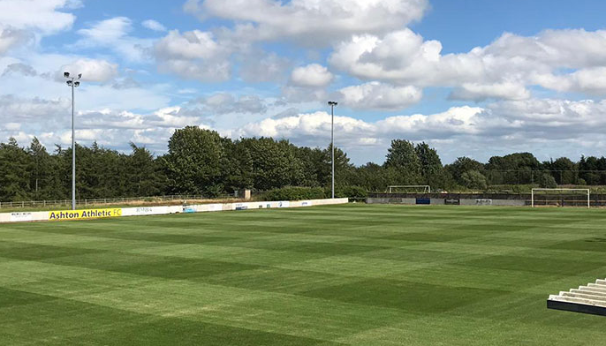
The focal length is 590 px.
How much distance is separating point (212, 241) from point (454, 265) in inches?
692

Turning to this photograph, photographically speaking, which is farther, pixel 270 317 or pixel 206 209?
pixel 206 209

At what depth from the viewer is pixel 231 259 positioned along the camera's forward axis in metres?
31.8

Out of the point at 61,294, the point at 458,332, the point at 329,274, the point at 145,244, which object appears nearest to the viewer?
the point at 458,332

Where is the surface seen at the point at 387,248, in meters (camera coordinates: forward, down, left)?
(36.31, 4.63, -5.13)

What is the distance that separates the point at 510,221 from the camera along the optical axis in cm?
5657

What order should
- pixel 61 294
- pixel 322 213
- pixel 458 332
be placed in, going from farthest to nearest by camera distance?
pixel 322 213 → pixel 61 294 → pixel 458 332

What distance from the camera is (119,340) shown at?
1608 cm

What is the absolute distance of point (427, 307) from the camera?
20272 millimetres

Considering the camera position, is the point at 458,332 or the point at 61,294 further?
the point at 61,294

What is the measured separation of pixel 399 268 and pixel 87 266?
1549cm

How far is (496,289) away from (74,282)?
17313mm

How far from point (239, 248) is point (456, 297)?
57.1 ft

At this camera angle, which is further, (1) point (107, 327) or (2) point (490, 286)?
(2) point (490, 286)

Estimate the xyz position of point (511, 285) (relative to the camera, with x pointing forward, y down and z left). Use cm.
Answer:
(2409, 456, -840)

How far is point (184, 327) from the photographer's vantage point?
57.3ft

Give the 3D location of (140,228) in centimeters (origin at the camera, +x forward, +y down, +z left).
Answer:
(5165, 488, 1438)

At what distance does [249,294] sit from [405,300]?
5.80m

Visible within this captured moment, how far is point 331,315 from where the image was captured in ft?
62.5

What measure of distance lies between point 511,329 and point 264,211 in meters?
60.0

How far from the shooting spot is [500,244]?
38.3 m

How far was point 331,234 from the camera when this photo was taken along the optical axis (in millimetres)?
45181

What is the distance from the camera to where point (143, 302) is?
69.1 ft
